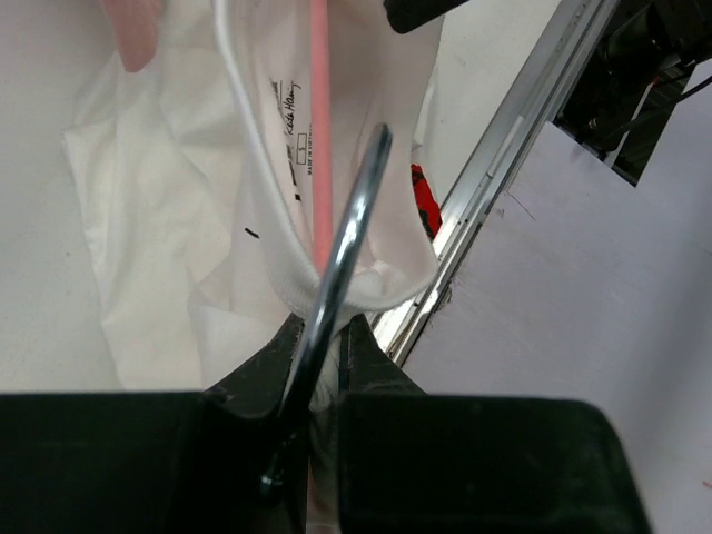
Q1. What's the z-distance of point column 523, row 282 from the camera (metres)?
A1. I'd estimate 0.417m.

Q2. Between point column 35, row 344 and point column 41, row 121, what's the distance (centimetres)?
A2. Somewhere around 18.1cm.

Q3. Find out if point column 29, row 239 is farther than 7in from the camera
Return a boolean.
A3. True

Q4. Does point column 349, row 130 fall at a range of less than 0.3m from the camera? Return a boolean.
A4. True

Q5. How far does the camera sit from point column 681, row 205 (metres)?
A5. The camera is 0.462m from point column 681, row 205.

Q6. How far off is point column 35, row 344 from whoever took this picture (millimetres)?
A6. Somewhere near 339mm.

